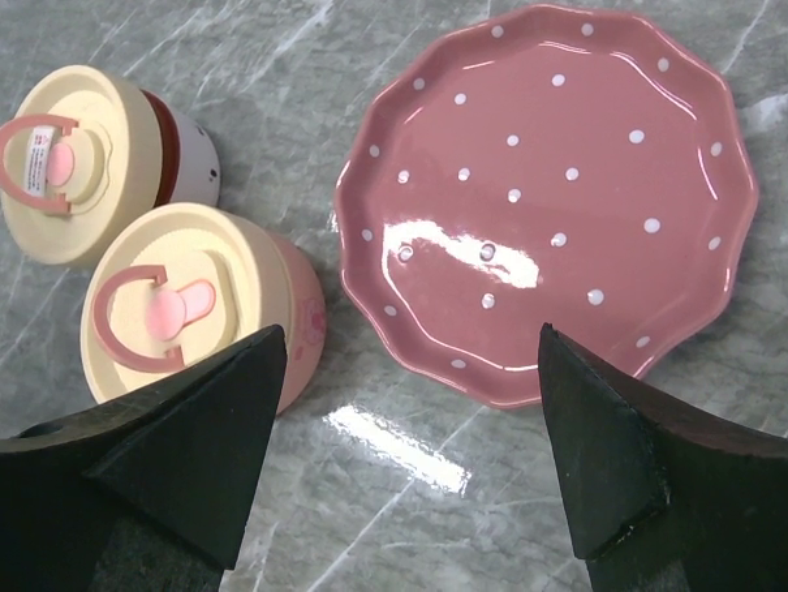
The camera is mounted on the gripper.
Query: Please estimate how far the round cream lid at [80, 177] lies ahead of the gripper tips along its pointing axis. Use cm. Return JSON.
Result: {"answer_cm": 14.1}
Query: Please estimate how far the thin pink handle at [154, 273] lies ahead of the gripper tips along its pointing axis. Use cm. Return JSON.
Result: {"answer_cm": 8.1}
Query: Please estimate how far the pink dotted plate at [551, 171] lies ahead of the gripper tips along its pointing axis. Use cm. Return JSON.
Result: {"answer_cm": 12.0}
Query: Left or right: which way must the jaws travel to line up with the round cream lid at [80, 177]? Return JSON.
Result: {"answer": "left"}
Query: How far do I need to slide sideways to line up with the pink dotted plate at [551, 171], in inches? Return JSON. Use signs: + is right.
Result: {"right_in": 2.6}
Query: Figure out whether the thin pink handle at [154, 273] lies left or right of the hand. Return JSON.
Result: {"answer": "left"}
